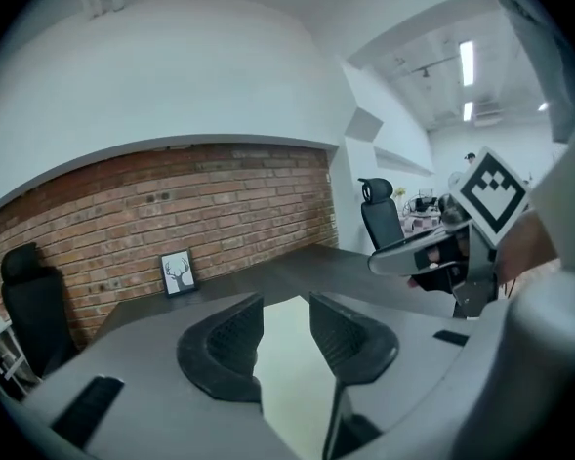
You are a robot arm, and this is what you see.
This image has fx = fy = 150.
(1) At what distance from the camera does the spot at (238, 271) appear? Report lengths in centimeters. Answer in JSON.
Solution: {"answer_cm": 72.3}
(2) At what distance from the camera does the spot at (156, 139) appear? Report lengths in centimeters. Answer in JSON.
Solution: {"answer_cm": 39.8}
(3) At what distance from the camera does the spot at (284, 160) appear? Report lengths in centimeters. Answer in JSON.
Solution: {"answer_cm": 84.2}
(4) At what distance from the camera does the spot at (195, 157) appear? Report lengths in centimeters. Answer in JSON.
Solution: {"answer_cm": 59.0}
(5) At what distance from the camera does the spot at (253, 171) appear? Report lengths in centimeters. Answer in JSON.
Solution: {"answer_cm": 74.8}
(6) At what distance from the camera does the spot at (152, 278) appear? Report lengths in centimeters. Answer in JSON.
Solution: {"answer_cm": 52.0}
